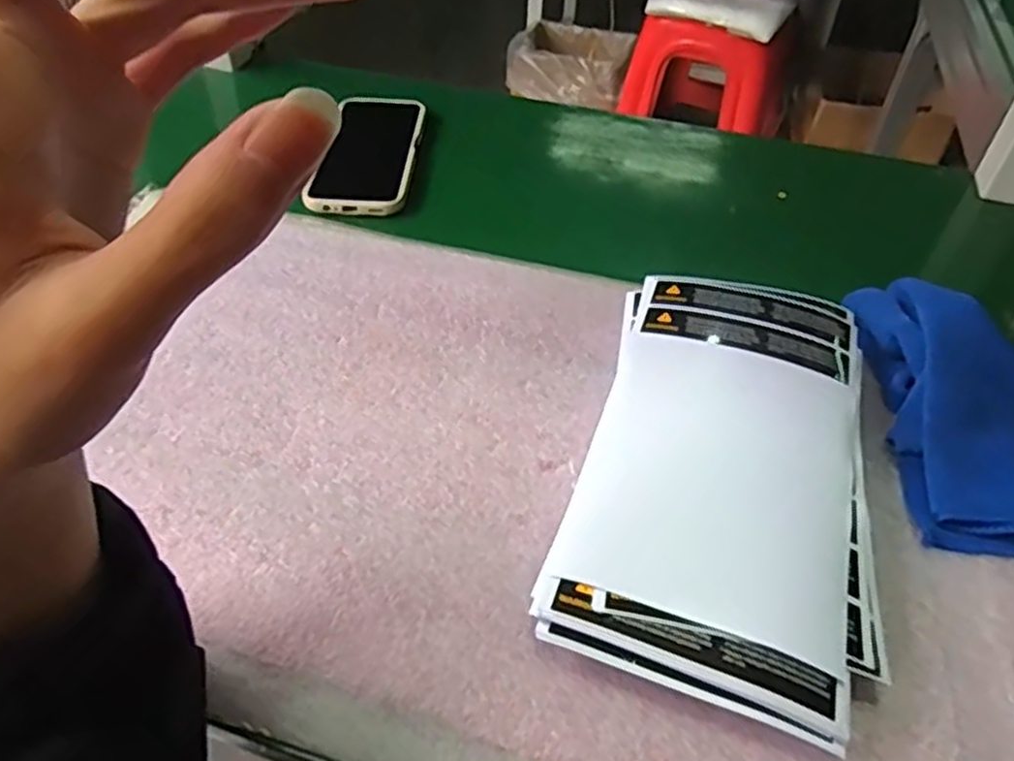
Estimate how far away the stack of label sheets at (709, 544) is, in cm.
40.4
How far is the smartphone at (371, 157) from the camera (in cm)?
67.1
